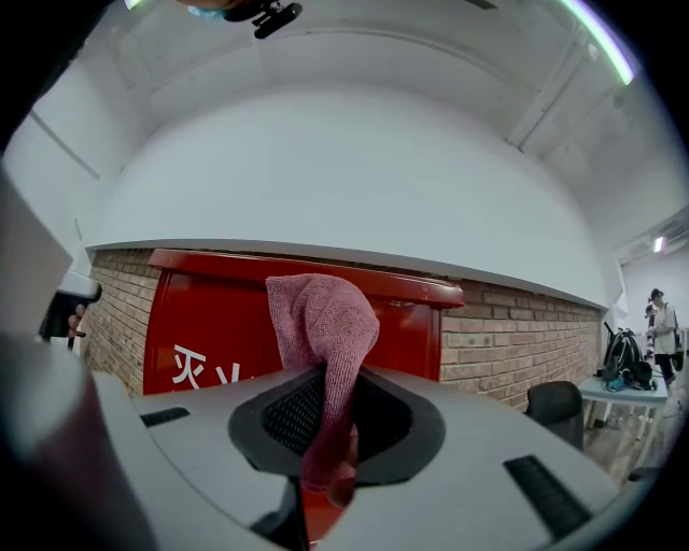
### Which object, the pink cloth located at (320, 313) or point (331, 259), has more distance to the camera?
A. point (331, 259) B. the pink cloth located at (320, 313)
A

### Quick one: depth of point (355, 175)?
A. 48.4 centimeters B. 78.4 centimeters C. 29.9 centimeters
A

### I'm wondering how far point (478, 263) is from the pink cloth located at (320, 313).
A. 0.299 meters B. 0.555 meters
B

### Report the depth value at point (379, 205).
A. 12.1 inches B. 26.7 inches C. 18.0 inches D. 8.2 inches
C

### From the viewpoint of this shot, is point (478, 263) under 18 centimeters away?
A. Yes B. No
B

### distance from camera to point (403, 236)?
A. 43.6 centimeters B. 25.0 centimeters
A

